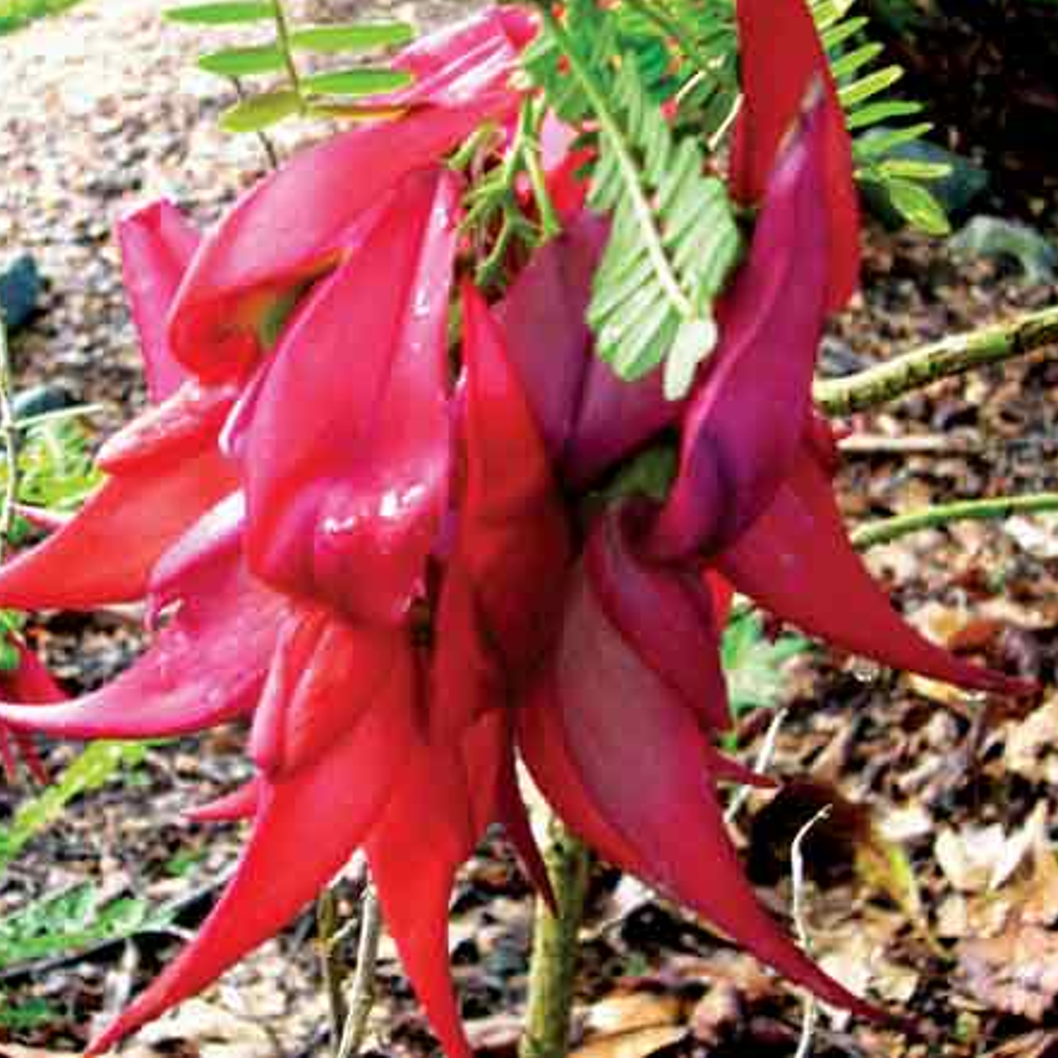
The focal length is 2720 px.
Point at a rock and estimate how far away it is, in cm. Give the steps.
Location: (936, 188)
Edges: (860, 190), (987, 173)
Apparent span = √((987 - 860)² + (190 - 173)²) = 128 px
True span ≈ 10.1 cm
Distance from the camera = focal length × true span / apparent span = 2720 × 10.1 / 128 = 214.6 cm
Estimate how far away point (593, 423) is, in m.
0.678
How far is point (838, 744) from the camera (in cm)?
153.0
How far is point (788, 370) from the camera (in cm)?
66.4
